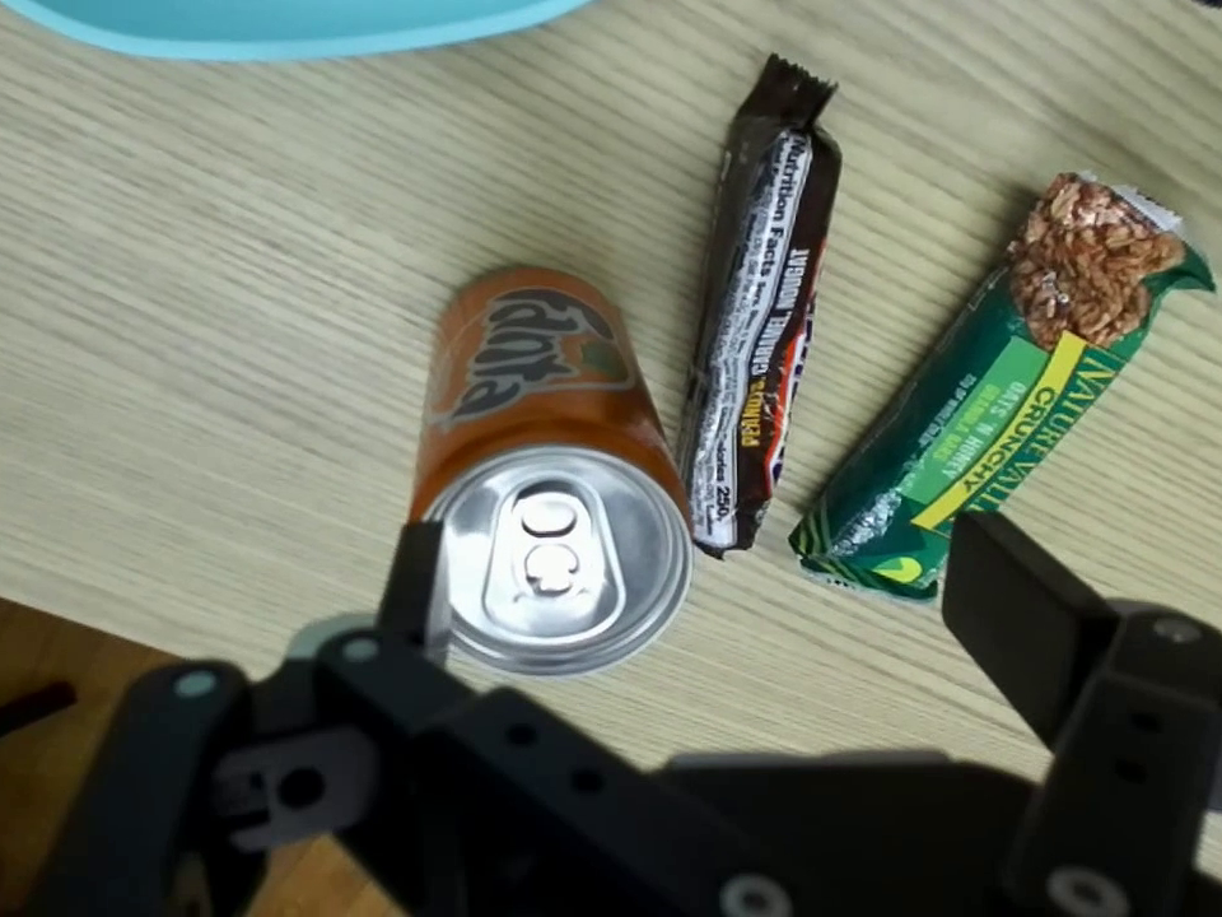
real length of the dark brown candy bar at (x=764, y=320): 129 millimeters.
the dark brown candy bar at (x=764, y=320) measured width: 29 millimeters.
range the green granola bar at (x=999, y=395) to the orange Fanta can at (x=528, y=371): 139 millimeters.
